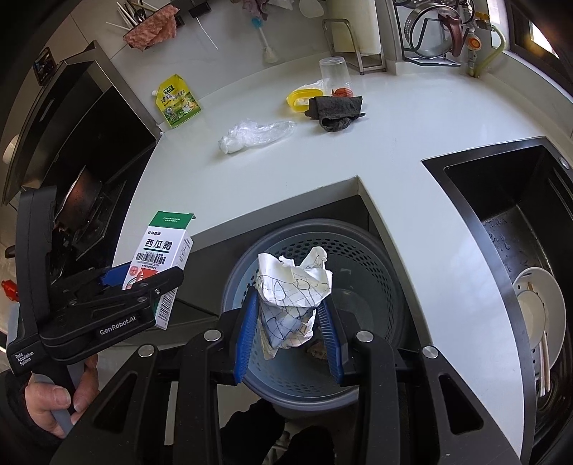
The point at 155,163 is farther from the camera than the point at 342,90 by 16.6 centimeters.
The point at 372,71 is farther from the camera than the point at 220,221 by 12.2 centimeters.
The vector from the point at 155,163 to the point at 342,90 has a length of 52.2 centimeters.
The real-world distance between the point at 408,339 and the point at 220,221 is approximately 28.8 centimeters.
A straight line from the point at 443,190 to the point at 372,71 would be 44.6 centimeters long.
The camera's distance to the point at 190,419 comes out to 3.9 centimeters.
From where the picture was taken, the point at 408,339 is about 21.0 centimeters away.
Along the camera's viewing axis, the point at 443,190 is 21.3 centimeters out.
